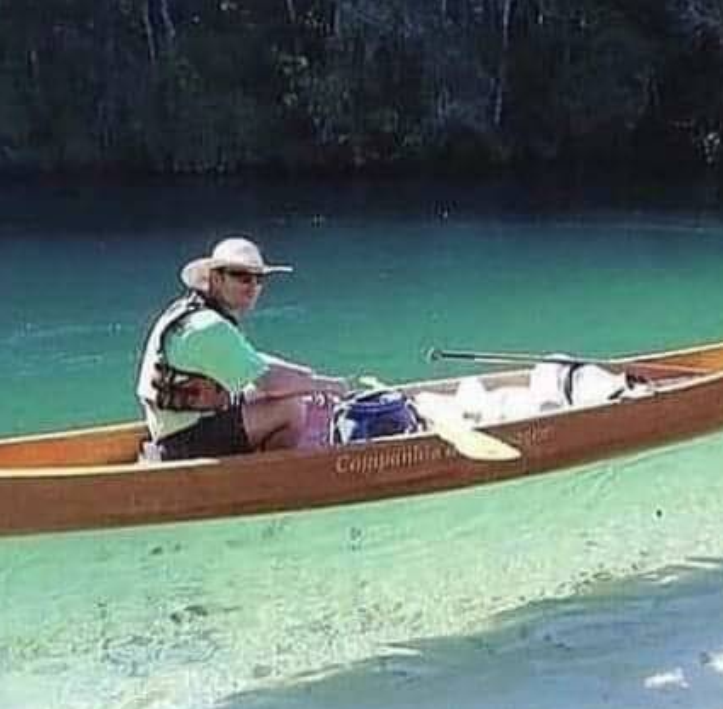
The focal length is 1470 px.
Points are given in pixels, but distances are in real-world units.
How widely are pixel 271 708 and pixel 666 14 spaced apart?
82.3ft

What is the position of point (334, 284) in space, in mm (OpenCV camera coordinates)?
(-301, -756, 16217)

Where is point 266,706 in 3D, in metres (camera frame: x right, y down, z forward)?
(-0.37, 1.37, 5.63)

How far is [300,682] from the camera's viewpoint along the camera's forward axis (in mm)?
5825

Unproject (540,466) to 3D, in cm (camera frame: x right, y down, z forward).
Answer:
(86, 54, 707)

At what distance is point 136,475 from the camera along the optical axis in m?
6.21

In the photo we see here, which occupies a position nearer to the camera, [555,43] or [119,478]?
[119,478]

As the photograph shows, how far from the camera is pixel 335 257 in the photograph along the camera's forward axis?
59.4 ft

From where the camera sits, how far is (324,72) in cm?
2748

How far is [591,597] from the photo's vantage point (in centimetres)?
671

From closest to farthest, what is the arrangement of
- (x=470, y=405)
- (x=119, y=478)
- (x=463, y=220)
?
(x=119, y=478) → (x=470, y=405) → (x=463, y=220)

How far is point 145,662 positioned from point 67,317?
8841mm

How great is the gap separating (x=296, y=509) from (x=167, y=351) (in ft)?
3.14

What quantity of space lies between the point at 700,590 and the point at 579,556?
695 mm

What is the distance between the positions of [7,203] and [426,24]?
841cm

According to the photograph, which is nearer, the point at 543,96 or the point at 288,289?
the point at 288,289

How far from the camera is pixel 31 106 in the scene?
2699cm

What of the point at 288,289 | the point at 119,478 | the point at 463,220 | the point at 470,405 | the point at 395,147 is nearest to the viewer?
the point at 119,478

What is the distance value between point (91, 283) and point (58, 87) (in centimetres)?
1182

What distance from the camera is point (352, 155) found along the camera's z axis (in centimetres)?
2780

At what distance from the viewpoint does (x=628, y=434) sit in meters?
7.31

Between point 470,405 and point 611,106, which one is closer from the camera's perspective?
point 470,405

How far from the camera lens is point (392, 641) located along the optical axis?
20.5 feet
